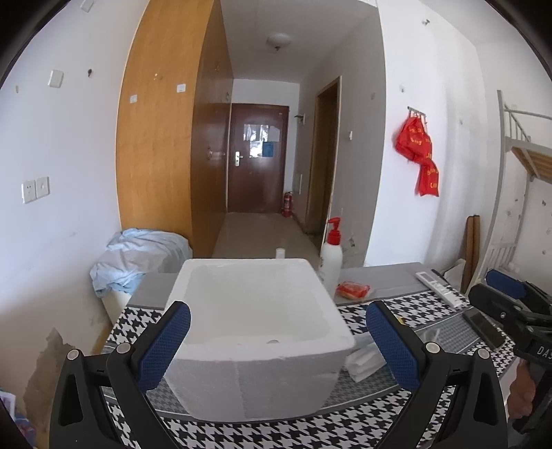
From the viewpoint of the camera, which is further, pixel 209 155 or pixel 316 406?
pixel 209 155

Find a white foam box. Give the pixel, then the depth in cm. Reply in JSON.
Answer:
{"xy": [255, 332], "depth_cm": 32.9}

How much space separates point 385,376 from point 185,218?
1.384 metres

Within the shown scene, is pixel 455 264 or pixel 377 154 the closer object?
pixel 377 154

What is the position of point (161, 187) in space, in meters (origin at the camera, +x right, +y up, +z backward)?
(-0.766, 0.349, -1.229)

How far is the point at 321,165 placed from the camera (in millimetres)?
2674

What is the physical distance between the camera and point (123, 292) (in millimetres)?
907

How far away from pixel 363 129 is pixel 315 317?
5.559 ft

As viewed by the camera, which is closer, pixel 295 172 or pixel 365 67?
pixel 365 67

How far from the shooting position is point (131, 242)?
3.800 ft

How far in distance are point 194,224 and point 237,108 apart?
283.3cm

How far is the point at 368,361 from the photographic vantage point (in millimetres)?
281

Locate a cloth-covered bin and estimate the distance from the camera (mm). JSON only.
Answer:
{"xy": [138, 256], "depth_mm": 1043}

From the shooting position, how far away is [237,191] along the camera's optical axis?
3.754 m

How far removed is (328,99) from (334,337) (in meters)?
2.872

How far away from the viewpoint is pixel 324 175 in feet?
8.951

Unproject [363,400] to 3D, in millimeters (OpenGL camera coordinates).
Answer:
(129, -241, -234)

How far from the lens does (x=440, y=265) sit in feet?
5.678

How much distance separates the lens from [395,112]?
3.698ft
